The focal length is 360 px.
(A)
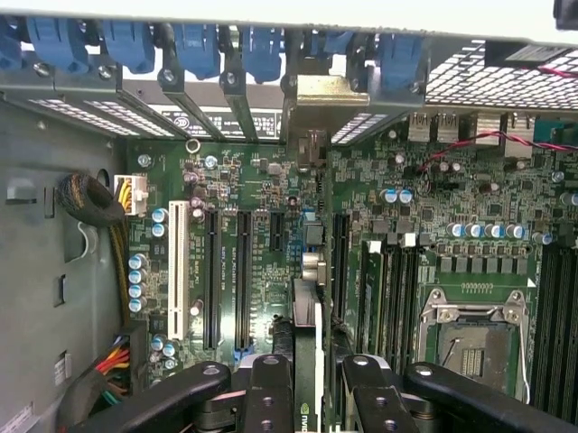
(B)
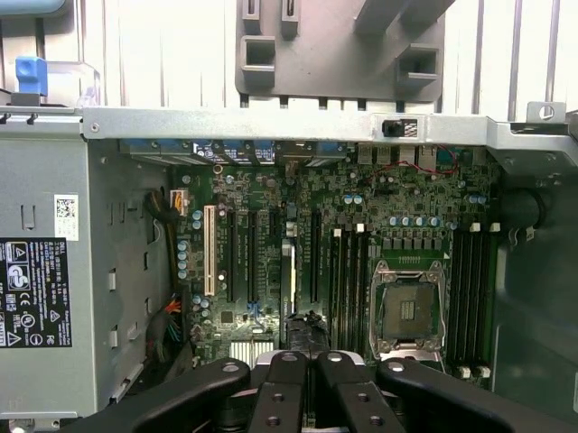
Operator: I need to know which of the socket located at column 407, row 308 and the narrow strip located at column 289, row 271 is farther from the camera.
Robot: the socket
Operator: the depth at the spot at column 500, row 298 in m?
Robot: 0.357 m
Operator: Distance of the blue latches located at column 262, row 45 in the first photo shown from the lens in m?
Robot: 0.103 m
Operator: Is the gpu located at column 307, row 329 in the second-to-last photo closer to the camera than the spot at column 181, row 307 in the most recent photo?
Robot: yes
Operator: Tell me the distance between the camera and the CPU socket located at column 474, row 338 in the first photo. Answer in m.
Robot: 0.239 m
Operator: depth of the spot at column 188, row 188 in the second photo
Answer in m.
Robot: 0.342 m
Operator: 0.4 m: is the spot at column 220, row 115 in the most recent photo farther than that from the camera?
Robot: no
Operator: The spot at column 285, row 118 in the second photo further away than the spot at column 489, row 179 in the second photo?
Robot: no
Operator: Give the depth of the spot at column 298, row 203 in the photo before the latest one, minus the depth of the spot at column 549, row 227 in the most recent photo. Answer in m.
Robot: -0.064 m
